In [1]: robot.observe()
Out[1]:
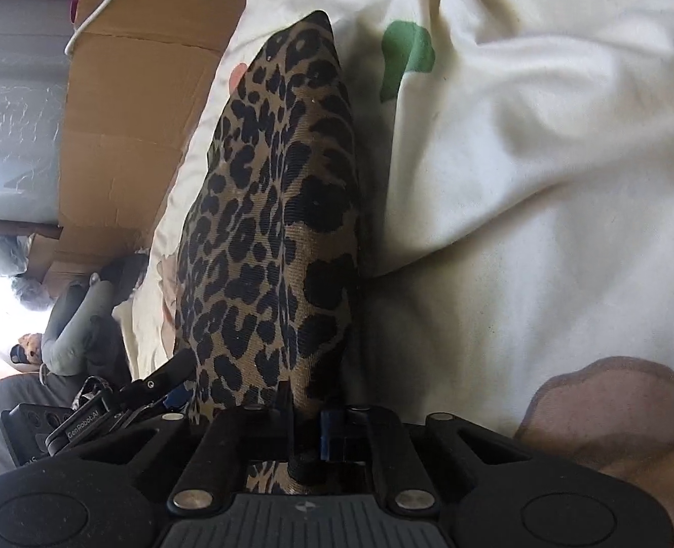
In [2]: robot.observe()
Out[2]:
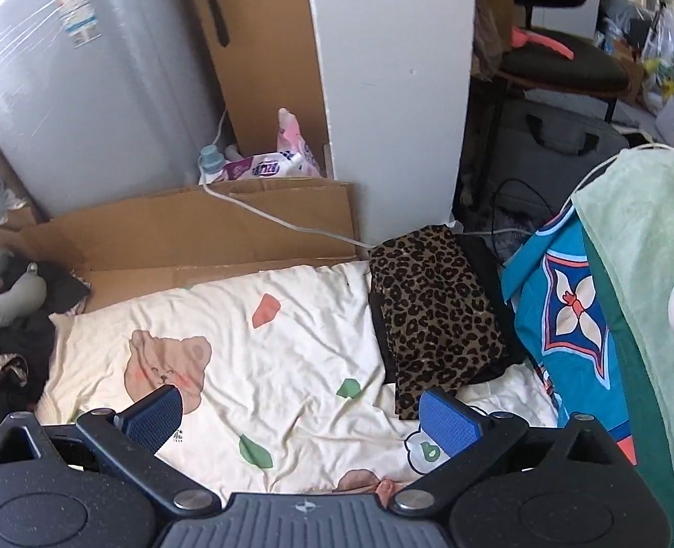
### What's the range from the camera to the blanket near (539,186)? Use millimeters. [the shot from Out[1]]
Estimated at 99 millimeters.

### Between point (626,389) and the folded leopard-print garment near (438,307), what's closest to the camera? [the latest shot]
Point (626,389).

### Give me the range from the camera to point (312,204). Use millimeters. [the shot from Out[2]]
Its depth is about 706 millimeters.

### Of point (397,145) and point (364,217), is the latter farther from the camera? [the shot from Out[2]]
yes

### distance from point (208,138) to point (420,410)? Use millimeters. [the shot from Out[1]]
372 millimeters

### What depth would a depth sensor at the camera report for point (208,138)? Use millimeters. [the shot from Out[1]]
Its depth is about 391 millimeters.

